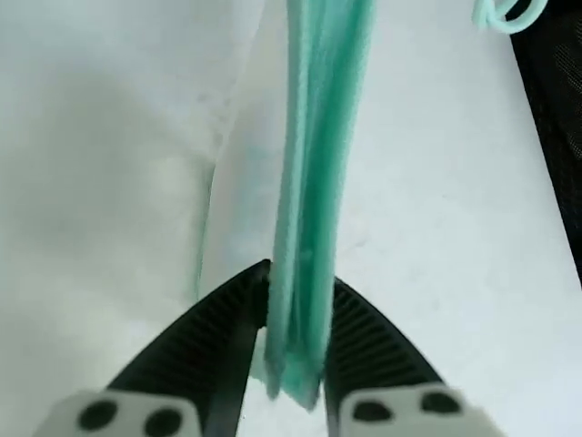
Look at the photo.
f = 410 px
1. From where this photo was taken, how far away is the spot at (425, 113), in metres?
0.359 m.
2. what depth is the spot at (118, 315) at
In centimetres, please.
Approximately 26.0 cm.
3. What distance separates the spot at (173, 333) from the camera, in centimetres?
Estimated at 10.1 cm.
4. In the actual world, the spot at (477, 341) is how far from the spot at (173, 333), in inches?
Straight line: 14.1 in.
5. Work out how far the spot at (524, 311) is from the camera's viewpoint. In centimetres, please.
Estimated at 40.3 cm.
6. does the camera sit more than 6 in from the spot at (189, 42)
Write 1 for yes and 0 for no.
1
